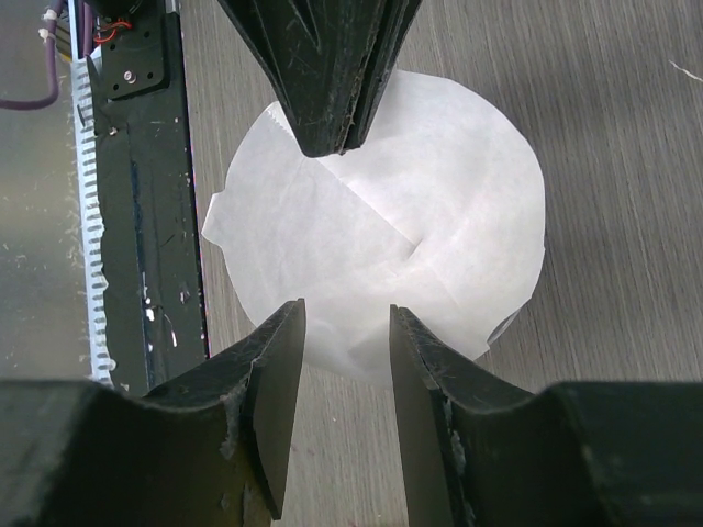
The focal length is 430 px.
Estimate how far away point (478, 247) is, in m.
0.134
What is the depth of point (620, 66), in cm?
28.1
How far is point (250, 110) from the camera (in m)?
0.365
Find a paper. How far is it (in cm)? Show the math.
Location: (423, 220)
Edge pixels: (252, 128), (512, 313)
Apparent size = sqrt((512 - 252)^2 + (313 - 128)^2) = 319 px
Physical size ≈ 11.0 cm
Distance = focal length * physical size / apparent size = 430 * 11.0 / 319 = 14.8 cm
